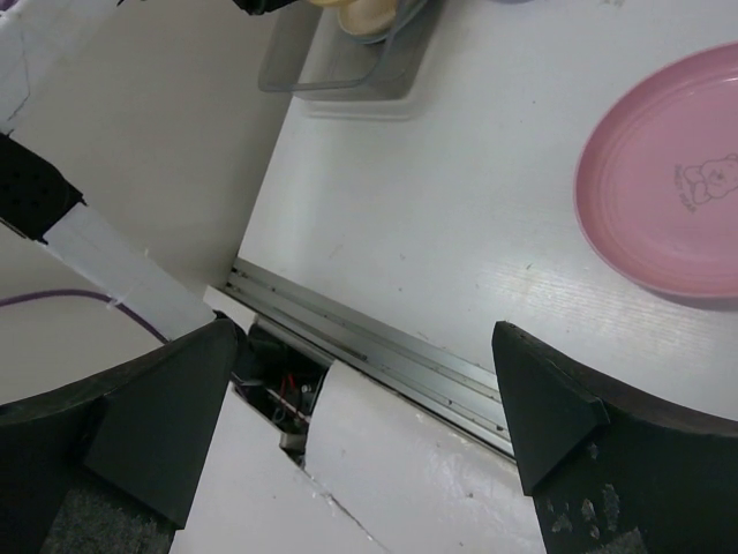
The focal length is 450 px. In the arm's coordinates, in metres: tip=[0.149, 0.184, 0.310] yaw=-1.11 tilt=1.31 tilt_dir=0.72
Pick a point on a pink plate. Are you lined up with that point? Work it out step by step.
Pink plate: at (669, 185)
Going straight down, the gripper lands at: (631, 389)
Gap right in the image ≈ 0.056 m
Gap up in the image ≈ 0.158 m
Image right, in the arm's axes = (cos(yaw), sin(yaw)) = (cos(-1.11), sin(-1.11)) = (0.445, -0.896)
Image up, in the arm's axes = (-sin(yaw), cos(yaw)) = (0.896, 0.445)
Move = gap right * image right + gap up * image up = 0.056 * (0.445, -0.896) + 0.158 * (0.896, 0.445) = (0.166, 0.020) m
Target = tip + move = (0.149, 0.184) + (0.166, 0.020) = (0.315, 0.204) m
Length of the move = sqrt(0.166^2 + 0.020^2) = 0.167 m
Lined up (within 0.02 m)? 0.167 >= 0.02, so no
